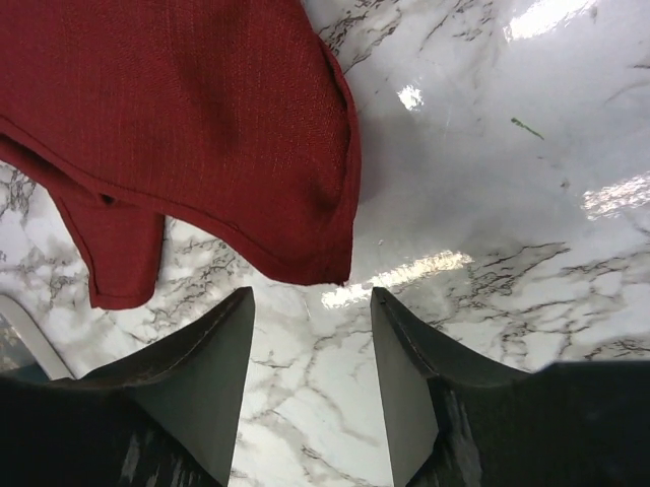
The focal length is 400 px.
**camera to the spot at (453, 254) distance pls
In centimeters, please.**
17.3 cm

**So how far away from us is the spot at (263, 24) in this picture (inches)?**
5.6 in

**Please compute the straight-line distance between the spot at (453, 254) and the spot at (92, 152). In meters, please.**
0.182 m

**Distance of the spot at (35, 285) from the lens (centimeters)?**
33.0 cm

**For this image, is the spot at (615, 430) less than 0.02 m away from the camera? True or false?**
false

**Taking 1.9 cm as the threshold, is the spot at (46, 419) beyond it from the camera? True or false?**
true

